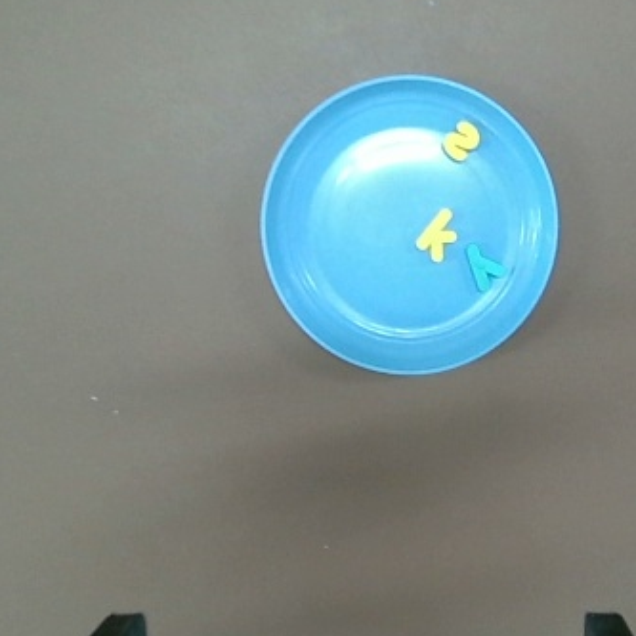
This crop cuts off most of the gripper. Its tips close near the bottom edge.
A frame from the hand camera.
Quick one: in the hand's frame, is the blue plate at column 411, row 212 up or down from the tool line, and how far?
up: 125 millimetres

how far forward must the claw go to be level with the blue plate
355 millimetres

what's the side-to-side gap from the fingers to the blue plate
right: 8 millimetres

